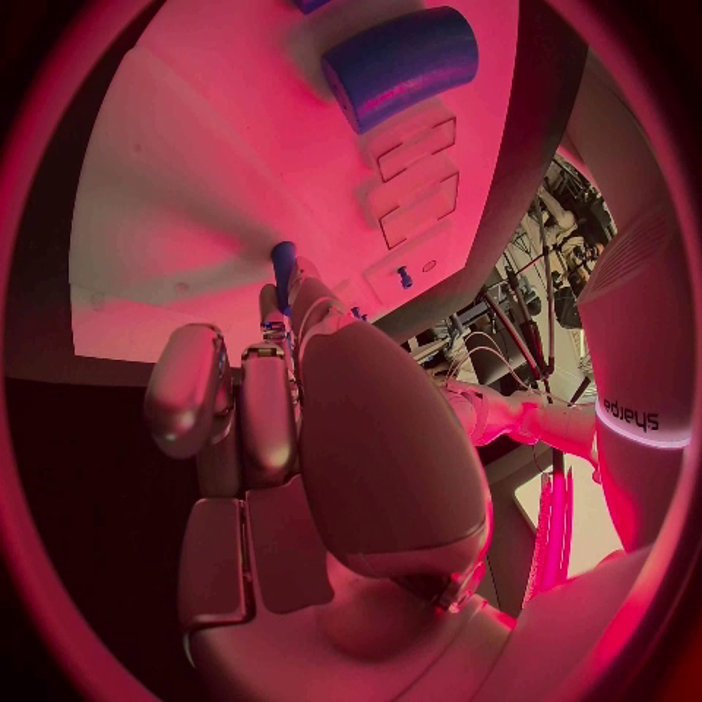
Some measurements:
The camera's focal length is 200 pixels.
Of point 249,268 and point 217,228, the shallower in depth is point 217,228.
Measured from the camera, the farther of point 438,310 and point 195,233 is point 438,310.
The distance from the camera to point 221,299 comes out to 144 millimetres.
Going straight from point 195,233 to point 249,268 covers 48 millimetres.
